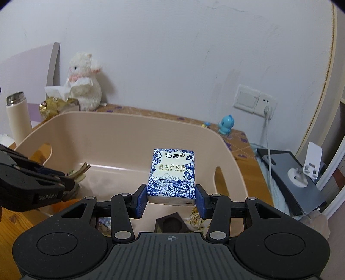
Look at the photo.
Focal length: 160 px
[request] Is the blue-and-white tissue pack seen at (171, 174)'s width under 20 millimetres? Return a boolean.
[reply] false
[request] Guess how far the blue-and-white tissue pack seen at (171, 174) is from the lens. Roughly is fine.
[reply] 14 centimetres
